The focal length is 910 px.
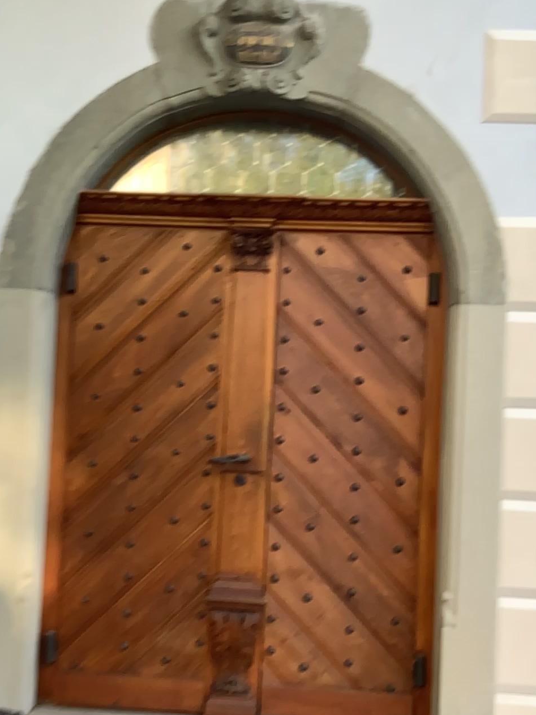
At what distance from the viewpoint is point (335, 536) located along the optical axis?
378cm

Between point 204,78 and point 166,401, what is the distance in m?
1.34

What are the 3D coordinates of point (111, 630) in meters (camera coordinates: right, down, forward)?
(-0.66, 1.14, 3.74)

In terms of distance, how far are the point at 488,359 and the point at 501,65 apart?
1.20m

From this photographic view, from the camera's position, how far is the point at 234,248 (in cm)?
387

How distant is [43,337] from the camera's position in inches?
147

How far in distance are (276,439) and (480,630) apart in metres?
1.10

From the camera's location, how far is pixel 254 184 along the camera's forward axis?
3.99 meters

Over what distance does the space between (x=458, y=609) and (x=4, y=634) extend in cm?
184

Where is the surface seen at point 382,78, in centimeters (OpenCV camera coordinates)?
(47, -114, 379)

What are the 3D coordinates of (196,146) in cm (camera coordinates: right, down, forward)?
(-31, -91, 398)

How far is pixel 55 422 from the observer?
3.81m

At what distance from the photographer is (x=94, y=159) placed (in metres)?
3.78

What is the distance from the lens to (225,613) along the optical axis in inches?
146

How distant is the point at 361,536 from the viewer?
12.4 feet

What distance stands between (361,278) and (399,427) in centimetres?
64

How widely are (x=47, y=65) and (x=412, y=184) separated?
1.59m

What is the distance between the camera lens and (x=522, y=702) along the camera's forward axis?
3543 millimetres
